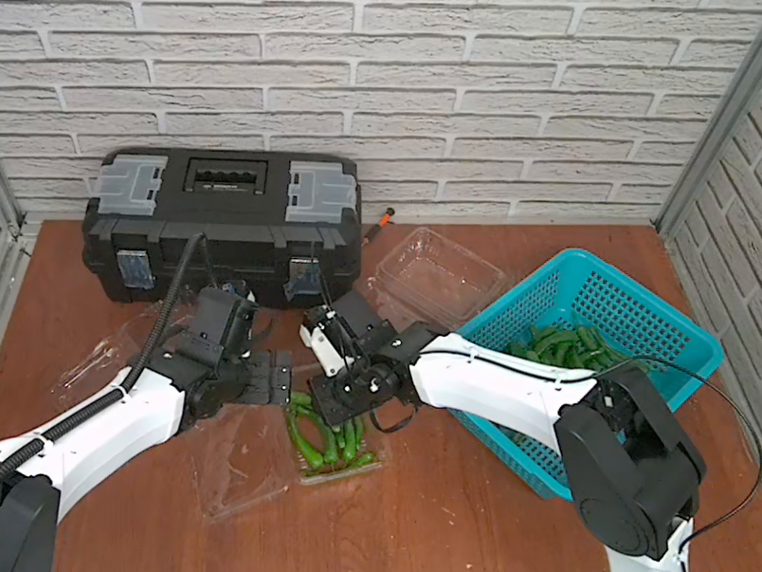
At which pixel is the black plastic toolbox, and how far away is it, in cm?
(161, 220), 98.8 cm
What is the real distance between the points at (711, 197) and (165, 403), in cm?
101.0
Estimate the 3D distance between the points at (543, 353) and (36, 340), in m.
0.780
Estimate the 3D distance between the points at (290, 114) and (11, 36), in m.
0.427
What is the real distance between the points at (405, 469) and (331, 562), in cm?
16.4
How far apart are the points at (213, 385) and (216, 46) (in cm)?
57.0
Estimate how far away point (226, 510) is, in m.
0.894
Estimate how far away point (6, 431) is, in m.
0.977
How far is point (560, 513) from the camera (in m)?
0.905
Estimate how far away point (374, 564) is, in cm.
86.1
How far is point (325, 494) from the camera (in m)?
0.919
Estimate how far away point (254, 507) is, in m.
0.897
